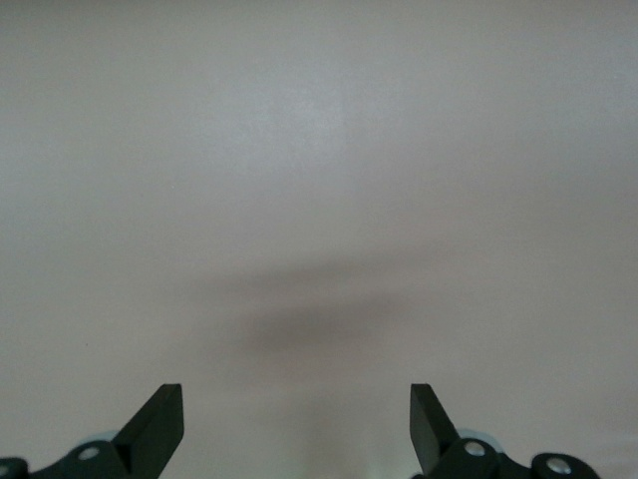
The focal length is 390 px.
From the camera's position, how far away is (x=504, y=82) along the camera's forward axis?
56.6 cm

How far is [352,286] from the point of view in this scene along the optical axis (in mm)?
614

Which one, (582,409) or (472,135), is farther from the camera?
(582,409)

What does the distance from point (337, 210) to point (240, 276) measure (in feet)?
0.601

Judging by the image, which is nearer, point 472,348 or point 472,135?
point 472,135

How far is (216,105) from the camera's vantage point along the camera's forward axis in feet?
1.839

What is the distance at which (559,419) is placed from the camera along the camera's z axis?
66.6cm

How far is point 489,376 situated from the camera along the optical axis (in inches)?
25.52

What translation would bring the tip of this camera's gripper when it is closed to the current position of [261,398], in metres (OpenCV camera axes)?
(-0.091, 0.196, 0.479)

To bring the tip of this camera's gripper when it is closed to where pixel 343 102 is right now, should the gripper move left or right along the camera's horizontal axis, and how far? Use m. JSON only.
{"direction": "right", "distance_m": 0.042}

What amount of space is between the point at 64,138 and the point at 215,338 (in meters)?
0.376

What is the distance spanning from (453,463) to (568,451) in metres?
0.766

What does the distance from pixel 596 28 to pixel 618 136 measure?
0.525ft

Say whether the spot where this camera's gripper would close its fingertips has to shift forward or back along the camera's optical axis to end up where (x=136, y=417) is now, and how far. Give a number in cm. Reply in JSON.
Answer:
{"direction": "back", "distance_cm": 4.1}

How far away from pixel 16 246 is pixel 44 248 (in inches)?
1.63

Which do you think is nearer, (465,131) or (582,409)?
(465,131)

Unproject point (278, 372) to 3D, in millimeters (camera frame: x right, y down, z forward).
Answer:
(-72, 212, 636)

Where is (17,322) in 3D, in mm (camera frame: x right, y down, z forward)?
(-483, 125, 607)

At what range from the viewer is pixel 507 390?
654 millimetres

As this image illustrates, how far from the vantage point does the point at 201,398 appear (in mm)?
640

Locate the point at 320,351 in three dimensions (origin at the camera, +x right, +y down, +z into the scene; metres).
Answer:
(-0.003, 0.176, 0.631)

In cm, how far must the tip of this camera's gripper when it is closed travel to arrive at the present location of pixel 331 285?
44.9

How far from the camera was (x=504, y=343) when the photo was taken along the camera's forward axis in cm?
63.8

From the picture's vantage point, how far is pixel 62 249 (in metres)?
0.590

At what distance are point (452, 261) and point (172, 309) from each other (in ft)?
1.474
